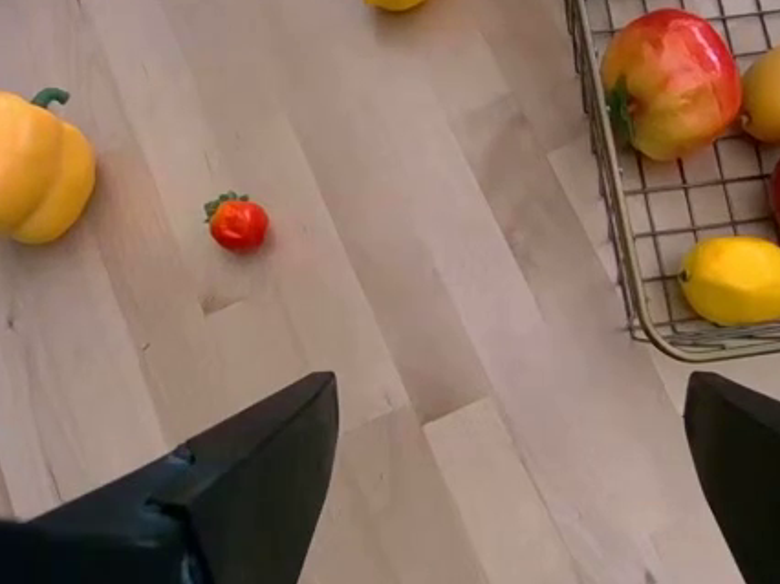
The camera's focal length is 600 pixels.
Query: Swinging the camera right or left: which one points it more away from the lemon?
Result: left
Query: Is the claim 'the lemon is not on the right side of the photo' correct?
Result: no
